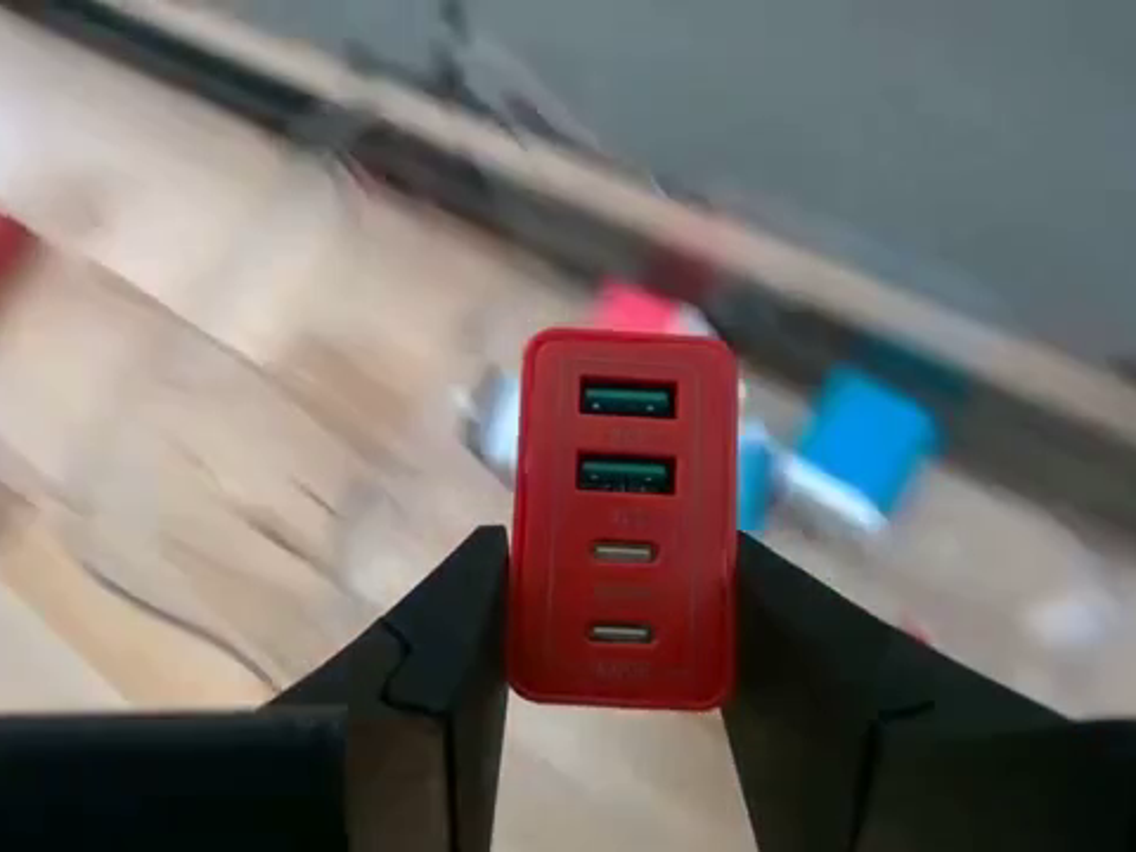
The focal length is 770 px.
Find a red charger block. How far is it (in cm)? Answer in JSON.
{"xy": [628, 510], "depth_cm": 9.2}
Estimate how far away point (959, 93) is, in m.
0.283
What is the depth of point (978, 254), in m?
0.256
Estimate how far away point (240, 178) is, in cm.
36.2
